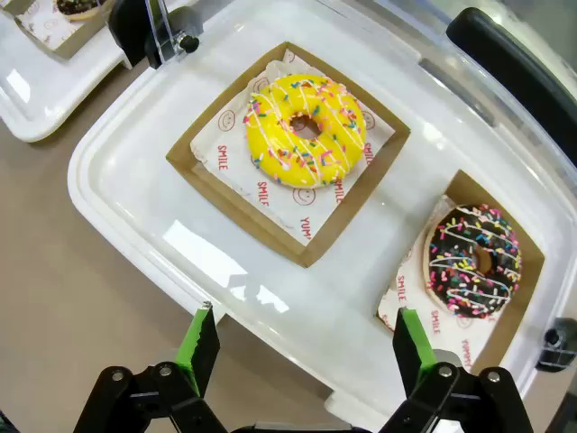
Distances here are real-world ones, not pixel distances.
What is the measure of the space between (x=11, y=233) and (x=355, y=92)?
33.6 centimetres

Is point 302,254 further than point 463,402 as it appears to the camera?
Yes

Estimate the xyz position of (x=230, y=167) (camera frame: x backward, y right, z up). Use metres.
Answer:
(-0.252, -0.050, 0.044)

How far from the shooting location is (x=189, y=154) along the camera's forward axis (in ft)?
0.771

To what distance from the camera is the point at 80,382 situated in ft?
0.700

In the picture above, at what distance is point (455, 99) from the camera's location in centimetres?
29.2

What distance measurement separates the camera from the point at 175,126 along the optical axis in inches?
9.82

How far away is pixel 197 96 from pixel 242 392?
9.60 inches

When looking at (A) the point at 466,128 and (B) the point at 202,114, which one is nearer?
(B) the point at 202,114

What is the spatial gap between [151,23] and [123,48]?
74 millimetres

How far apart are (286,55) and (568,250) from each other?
0.361 meters

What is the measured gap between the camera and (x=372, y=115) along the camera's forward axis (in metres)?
0.257

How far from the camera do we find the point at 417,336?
0.107 meters

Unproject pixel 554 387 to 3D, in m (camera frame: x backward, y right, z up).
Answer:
(-0.261, 0.308, -0.194)

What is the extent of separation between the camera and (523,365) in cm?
24.3

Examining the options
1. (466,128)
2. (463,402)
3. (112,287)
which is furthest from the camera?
(466,128)

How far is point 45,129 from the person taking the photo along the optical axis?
0.737 ft

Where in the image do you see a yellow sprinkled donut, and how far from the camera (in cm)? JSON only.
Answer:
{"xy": [306, 130], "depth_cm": 24.8}
